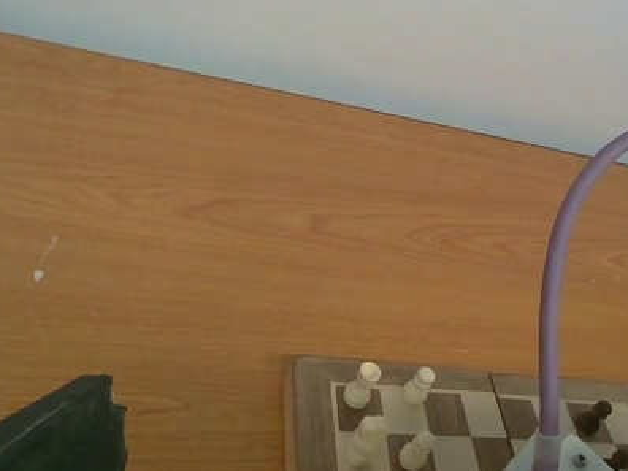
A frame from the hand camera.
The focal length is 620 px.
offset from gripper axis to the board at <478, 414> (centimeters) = right: 5.7; down: 24.0
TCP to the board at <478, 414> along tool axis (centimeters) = 24.4
